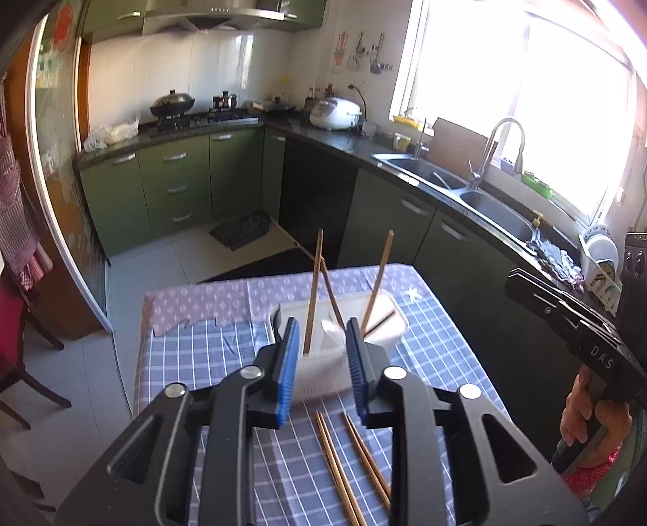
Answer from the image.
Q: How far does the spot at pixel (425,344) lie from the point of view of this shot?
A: 424 mm
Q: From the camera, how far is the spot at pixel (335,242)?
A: 1356 mm
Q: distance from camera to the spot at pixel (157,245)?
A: 1519 mm
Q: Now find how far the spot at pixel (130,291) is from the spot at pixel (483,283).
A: 1805 mm
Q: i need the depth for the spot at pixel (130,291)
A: 1199 mm
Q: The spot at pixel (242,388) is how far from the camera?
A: 67 mm
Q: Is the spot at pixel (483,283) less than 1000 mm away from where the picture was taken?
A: yes
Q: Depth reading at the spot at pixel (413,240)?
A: 947 mm
